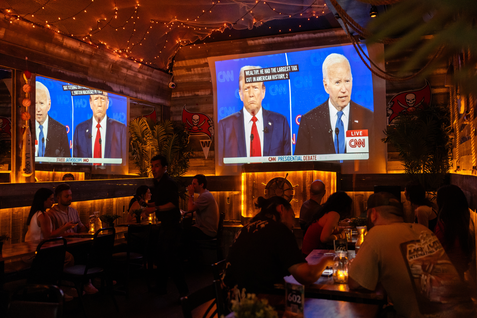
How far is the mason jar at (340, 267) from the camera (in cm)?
254.1
